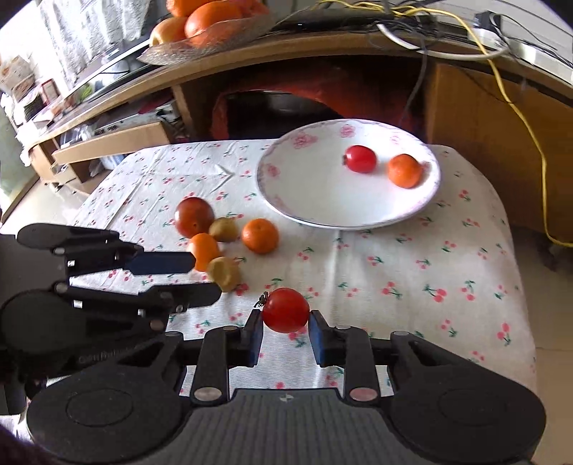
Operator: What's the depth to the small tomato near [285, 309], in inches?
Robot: 5.5
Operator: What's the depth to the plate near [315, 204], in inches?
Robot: 9.9
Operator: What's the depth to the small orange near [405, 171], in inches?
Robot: 8.9
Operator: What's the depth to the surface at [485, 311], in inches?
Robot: 6.1
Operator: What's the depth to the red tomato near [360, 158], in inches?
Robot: 10.0
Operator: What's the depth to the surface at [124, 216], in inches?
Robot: 12.1
